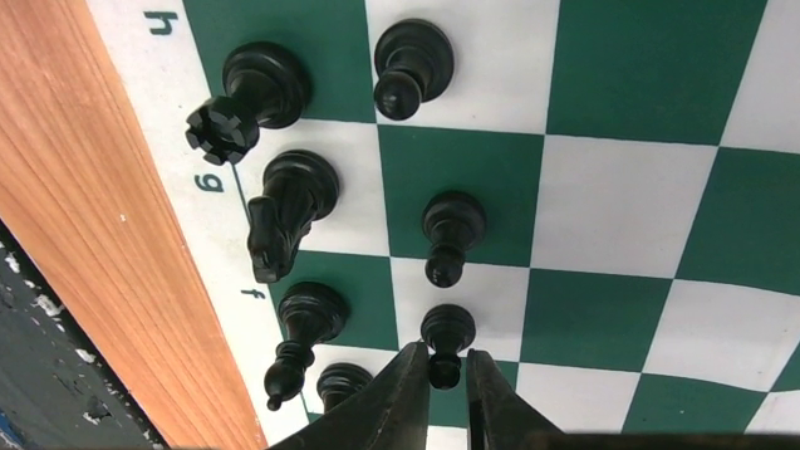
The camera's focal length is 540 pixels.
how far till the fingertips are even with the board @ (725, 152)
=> 1.5 centimetres
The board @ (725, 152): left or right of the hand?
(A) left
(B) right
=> B
